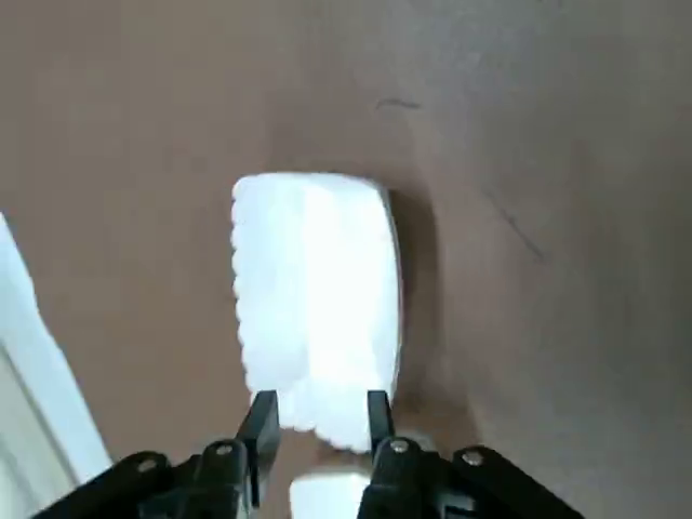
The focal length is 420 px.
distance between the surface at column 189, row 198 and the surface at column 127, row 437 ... 10.2 inches
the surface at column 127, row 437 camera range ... 15.2 inches
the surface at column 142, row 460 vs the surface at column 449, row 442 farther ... the surface at column 449, row 442
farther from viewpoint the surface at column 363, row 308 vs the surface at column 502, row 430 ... the surface at column 502, row 430
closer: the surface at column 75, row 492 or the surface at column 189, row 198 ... the surface at column 75, row 492
